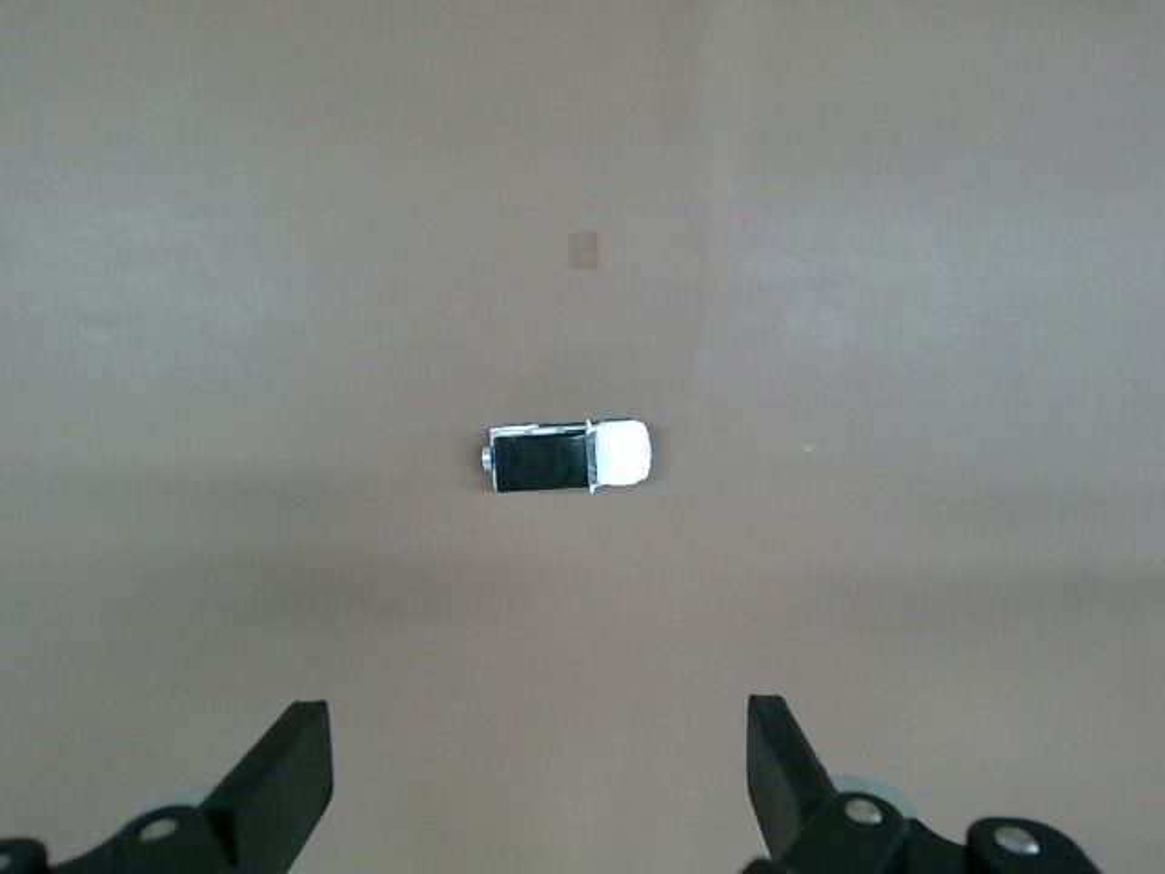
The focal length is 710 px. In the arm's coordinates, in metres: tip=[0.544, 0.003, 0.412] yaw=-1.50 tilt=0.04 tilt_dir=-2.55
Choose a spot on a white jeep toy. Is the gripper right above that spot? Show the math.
White jeep toy: pixel (568, 457)
Going straight down, the gripper lands at: (564, 466)
Gap right in the image ≈ 0.003 m
Gap up in the image ≈ 0.007 m
Image right, in the arm's axes = (cos(yaw), sin(yaw)) = (cos(-1.50), sin(-1.50)) = (0.071, -0.997)
Image up, in the arm's axes = (-sin(yaw), cos(yaw)) = (0.997, 0.071)
Move = gap right × image right + gap up × image up = 0.003 × (0.071, -0.997) + 0.007 × (0.997, 0.071) = (0.007, -0.002) m
Goal = tip + move = (0.544, 0.003) + (0.007, -0.002) = (0.551, 0.001) m
Length of the move = √(0.007² + (-0.002)²) = 0.007 m
Lined up (within 0.02 m)? 0.007 < 0.02, so yes
